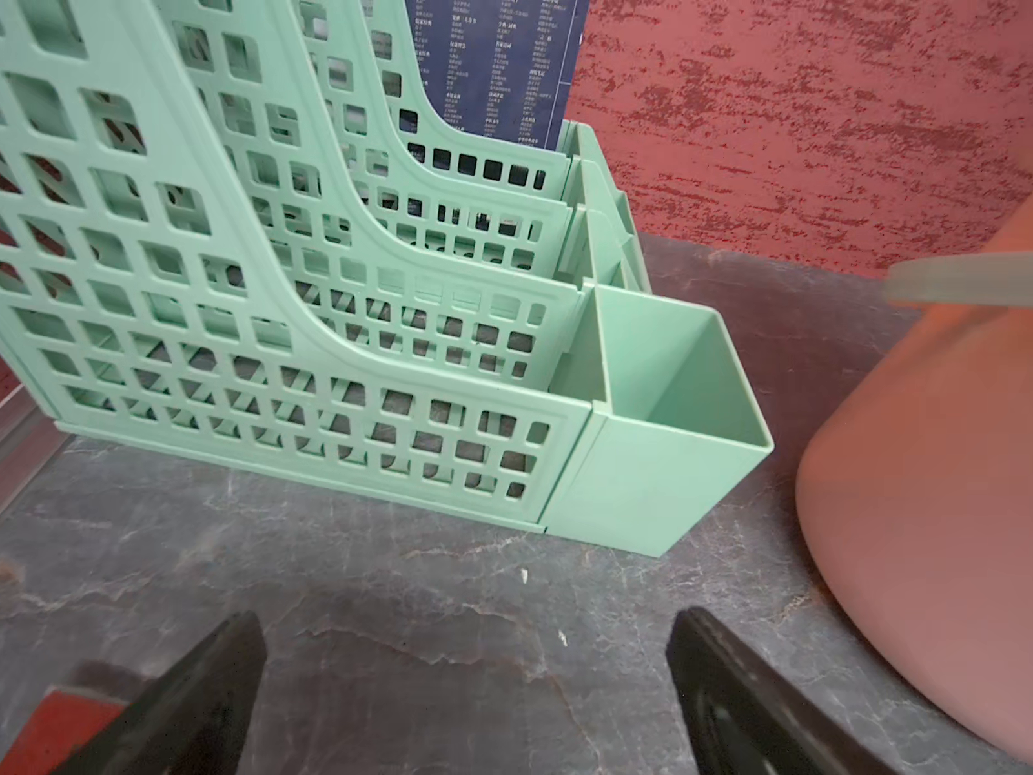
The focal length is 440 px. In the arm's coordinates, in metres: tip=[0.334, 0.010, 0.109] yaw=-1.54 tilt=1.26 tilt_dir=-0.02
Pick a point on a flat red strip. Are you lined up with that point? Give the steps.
Flat red strip: pixel (59, 727)
Spot straight below the gripper: (428, 723)
Error right in the image ≈ -0.119 m
Error up in the image ≈ -0.005 m
Image right, in the arm's axes = (cos(yaw), sin(yaw)) = (cos(-1.54), sin(-1.54)) = (0.031, -1.000)
Image up, in the arm's axes = (-sin(yaw), cos(yaw)) = (1.000, 0.031)
Move = error right · image right + error up · image up = -0.119 · (0.031, -1.000) + (-0.005) · (1.000, 0.031) = (-0.009, 0.119) m
Goal = tip + move = (0.334, 0.010) + (-0.009, 0.119) = (0.325, 0.129) m
Length of the move = √((-0.009)² + 0.119²) = 0.119 m
Lined up (within 0.02 m)? 0.119 ≥ 0.02, so no
